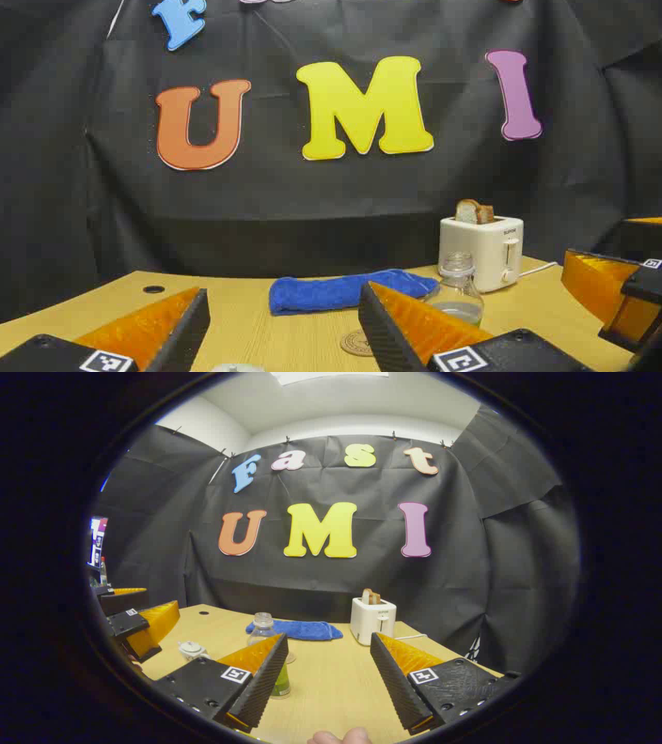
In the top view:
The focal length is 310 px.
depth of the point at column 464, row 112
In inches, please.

~29.2 in

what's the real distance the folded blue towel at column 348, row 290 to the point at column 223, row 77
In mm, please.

~761 mm

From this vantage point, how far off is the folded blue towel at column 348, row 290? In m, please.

~0.600 m

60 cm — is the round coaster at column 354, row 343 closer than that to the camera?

yes

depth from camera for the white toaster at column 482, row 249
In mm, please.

~518 mm

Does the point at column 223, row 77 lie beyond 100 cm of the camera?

no

